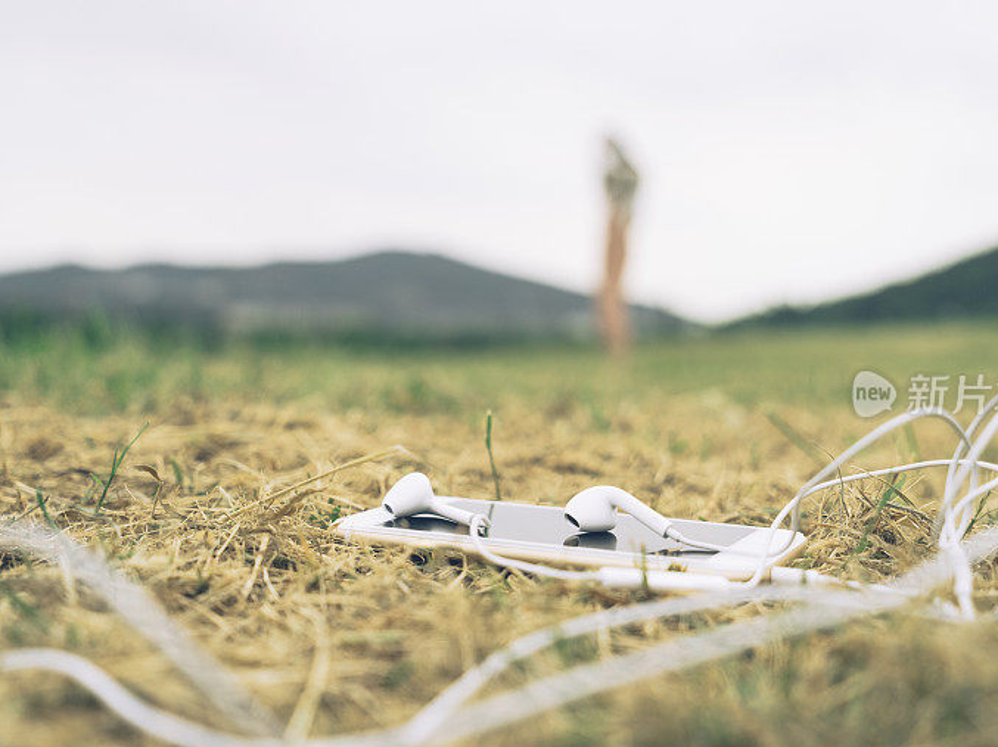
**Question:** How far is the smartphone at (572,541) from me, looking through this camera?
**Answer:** ~25.8 cm

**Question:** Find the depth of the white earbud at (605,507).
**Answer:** ~26.5 cm

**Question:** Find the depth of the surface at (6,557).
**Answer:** ~26.0 cm

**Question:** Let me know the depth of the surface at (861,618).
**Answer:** ~21.1 cm

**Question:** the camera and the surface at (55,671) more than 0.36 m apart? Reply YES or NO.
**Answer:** NO

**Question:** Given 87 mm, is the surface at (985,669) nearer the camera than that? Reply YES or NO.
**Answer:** NO

